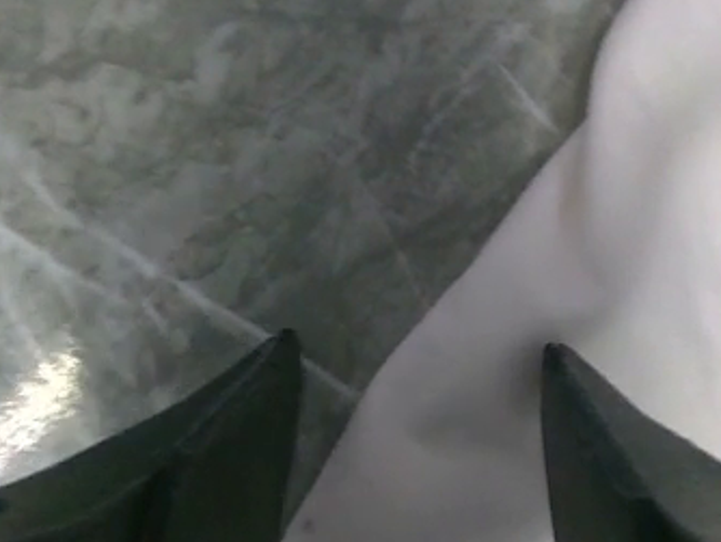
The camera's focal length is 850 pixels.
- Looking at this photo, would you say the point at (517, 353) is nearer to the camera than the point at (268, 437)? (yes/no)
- No.
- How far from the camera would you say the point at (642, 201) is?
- 16.4 cm.
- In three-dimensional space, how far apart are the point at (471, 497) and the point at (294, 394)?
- 4.2 cm.
